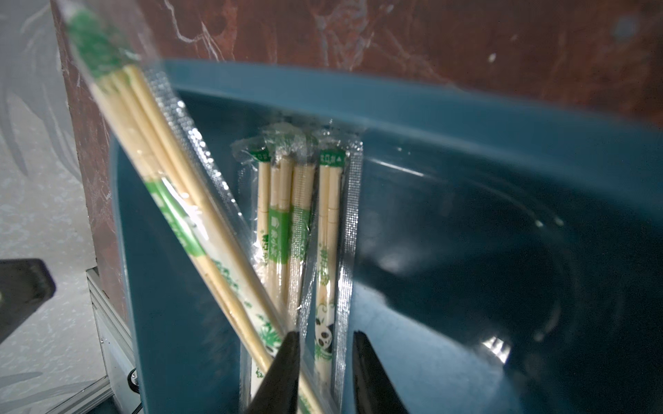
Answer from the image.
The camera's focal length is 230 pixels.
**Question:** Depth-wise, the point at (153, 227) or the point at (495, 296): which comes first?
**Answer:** the point at (495, 296)

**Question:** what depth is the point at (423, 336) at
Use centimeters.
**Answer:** roughly 10.1 centimeters

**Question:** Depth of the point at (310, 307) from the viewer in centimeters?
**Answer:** roughly 12.3 centimeters

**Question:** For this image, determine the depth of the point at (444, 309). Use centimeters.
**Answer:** roughly 9.4 centimeters

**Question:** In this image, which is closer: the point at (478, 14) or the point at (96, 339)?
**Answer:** the point at (478, 14)

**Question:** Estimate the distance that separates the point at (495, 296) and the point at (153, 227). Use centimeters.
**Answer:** roughly 14.3 centimeters

